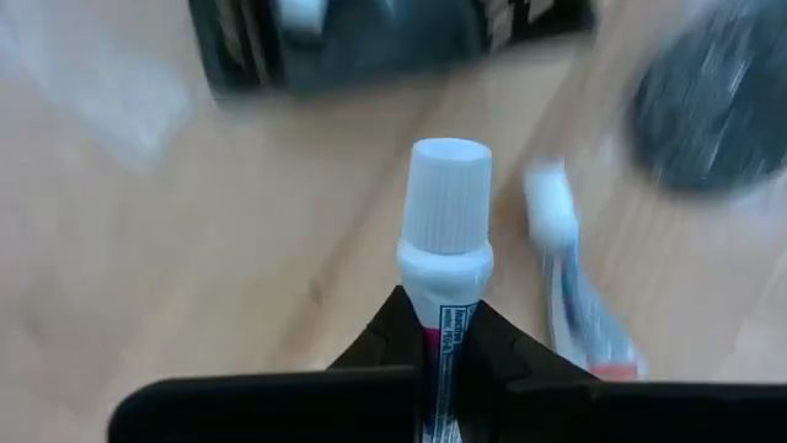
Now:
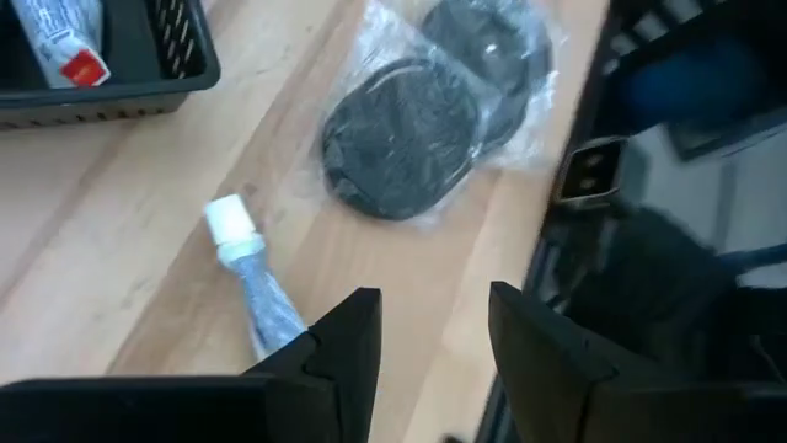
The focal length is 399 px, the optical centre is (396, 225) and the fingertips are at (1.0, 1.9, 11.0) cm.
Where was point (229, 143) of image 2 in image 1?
[535, 97]
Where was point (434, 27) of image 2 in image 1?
out of view
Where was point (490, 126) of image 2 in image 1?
out of view
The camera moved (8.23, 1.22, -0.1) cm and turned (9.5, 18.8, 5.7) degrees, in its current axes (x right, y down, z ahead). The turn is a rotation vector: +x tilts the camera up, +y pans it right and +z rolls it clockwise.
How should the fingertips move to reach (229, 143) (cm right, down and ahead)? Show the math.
Match in image 1: (535, 97)
Lens distortion: small
Corrected for the turn = (535, 97) rotated by (-9.5, -18.8, -5.7) degrees = (387, 166)
Disparity in x = 387 − 229 = 158 px
Pixels from centre = 387 − 396 = -9 px
Depth = (focal length × move right − pixels from centre × move ahead) ÷ disparity = (399 × 8.23 − (-9) × (-0.1)) ÷ 158 = (3283.77 − 0.9) ÷ 158 = 3282.87 ÷ 158 = 20.8 cm
Right of the camera = (x − centre x) × depth ÷ focal length = (229 − 396) × 20.8 ÷ 399 = -8.7 cm
Down from the camera = (y − centre y) × depth ÷ focal length = (143 − 225) × 20.8 ÷ 399 = -4.3 cm
From the fingertips = (right, down, depth) − fingertips = (-8.7, -4.3, 20.8) − (1.0, 1.9, 11.0) = (-9.7, -6.2, 9.8) cm
Between the fingers? no
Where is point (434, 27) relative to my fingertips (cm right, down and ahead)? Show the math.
Match in image 1: out of view, so can't triangulate
Estimated depth ≈ 25.7 cm
Right of the camera = (x − centre x) × depth ÷ focal length = (434 − 396) × 25.7 ÷ 399 = 2.4 cm
Down from the camera = (y − centre y) × depth ÷ focal length = (27 − 225) × 25.7 ÷ 399 = -12.8 cm
From the fingertips = (right, down, depth) − fingertips = (2.4, -12.8, 25.7) − (1.0, 1.9, 11.0) = (1.4, -14.7, 14.7) cm
Between the fingers? no
